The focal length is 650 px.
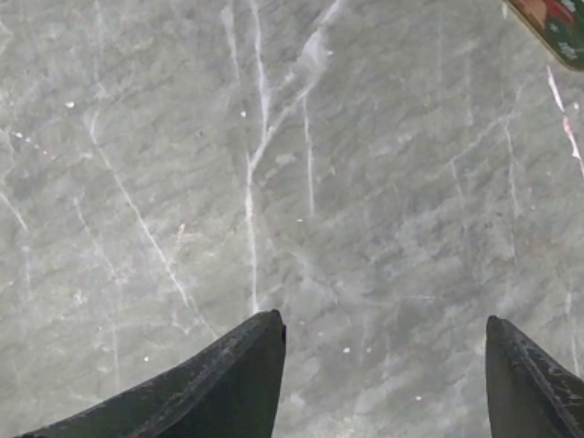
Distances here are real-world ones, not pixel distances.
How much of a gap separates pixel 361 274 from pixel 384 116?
0.080 meters

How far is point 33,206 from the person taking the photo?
1.068ft

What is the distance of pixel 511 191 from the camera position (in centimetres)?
32.4

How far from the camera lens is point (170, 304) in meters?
0.323

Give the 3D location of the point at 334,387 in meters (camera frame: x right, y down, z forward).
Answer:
(0.022, 0.084, 0.321)

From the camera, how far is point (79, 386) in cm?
32.2

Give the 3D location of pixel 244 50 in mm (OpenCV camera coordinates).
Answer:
(-21, -81, 328)

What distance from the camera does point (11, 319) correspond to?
32.4 centimetres

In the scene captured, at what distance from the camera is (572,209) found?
324 millimetres

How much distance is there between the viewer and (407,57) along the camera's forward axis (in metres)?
0.327

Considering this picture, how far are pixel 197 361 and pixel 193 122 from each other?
228 millimetres

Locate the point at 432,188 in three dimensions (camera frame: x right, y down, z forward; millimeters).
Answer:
(72, -15, 325)

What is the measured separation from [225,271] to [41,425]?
0.110 metres

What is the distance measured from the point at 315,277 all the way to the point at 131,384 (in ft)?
0.328

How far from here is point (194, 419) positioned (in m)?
0.091

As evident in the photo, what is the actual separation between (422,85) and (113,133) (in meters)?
0.150

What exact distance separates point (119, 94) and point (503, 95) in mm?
188

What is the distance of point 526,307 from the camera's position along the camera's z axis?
322 mm
